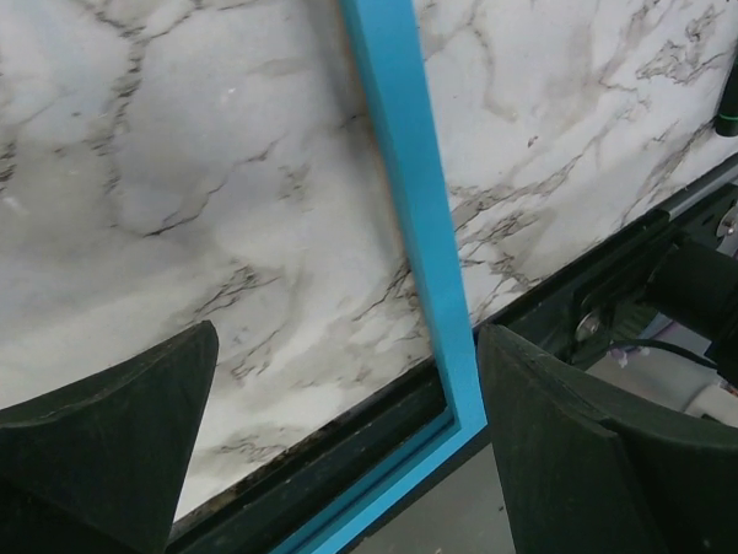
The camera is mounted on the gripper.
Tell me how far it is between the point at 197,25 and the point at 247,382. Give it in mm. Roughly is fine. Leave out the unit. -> 145
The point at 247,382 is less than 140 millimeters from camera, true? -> no
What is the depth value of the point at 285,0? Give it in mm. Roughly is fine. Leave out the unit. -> 147
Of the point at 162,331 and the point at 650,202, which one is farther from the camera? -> point at 650,202
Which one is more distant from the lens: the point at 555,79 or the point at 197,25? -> point at 555,79
